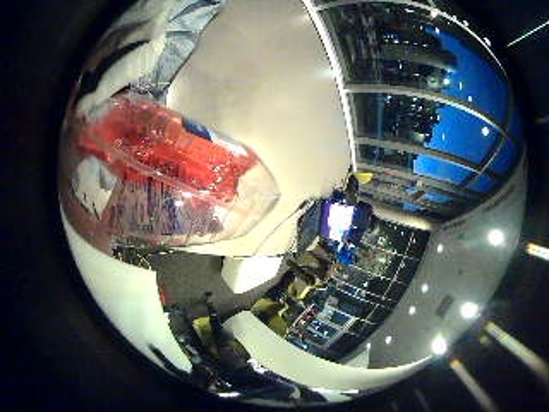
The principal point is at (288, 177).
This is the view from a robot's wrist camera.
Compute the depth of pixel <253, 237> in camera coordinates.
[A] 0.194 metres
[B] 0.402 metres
B
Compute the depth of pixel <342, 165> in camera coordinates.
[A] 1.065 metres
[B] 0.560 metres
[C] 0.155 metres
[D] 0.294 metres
A
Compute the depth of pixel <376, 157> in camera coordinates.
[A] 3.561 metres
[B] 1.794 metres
A
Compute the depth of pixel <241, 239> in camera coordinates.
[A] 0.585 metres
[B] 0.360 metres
B
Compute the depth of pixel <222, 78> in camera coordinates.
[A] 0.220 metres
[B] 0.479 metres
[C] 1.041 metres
A
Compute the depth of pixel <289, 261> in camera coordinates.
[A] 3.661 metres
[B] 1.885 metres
B
